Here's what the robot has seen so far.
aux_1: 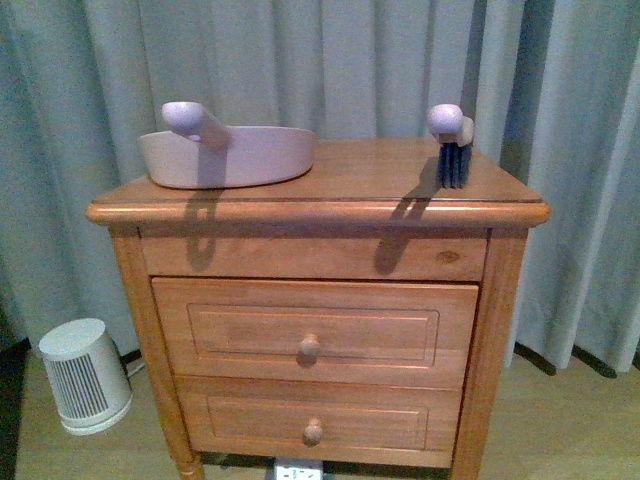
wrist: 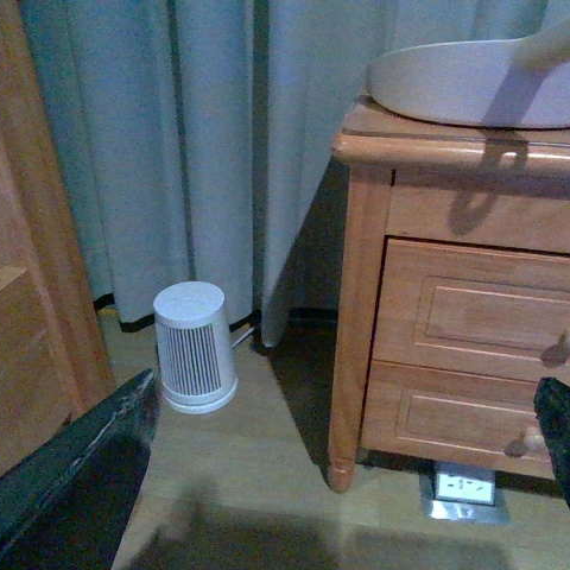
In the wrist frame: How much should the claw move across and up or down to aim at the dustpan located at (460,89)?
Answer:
Right 11.9 cm / up 2.0 cm.
